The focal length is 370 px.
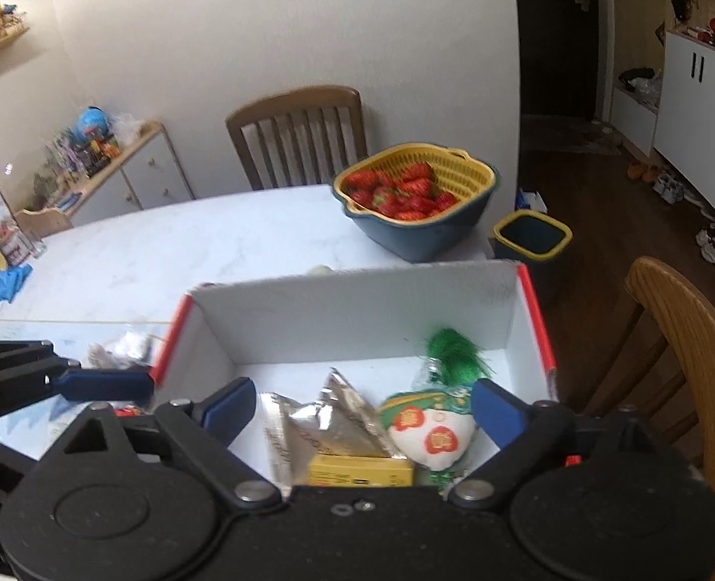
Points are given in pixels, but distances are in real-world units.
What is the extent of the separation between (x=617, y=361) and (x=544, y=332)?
3.598 feet

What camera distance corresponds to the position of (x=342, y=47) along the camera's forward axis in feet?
3.268

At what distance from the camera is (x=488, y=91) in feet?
3.429

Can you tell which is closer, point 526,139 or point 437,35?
point 437,35

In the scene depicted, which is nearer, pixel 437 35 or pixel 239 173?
pixel 437 35

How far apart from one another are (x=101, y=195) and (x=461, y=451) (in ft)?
3.840

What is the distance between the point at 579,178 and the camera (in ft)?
5.981

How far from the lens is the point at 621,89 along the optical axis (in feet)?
6.210

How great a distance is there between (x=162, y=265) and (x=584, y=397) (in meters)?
0.749

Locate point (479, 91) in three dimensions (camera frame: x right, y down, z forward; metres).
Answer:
(0.394, -0.651, 1.050)

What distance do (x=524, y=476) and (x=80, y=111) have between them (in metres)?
1.711

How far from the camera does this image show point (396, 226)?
14.60 inches

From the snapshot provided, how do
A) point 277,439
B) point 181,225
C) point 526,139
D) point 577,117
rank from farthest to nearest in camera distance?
point 577,117, point 526,139, point 181,225, point 277,439

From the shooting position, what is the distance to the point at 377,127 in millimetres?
1187

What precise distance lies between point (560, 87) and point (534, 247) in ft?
6.246

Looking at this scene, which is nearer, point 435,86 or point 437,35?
point 437,35

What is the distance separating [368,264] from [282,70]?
0.954 meters

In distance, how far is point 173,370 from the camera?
0.868ft

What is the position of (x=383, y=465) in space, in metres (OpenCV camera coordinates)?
(0.017, 0.122, 0.241)

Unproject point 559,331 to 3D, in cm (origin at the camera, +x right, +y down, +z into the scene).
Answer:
(70.7, 14.0, 116.7)

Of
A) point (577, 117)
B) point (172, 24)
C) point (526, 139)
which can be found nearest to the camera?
point (172, 24)

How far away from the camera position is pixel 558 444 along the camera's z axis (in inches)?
2.81

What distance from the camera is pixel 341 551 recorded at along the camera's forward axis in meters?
0.043
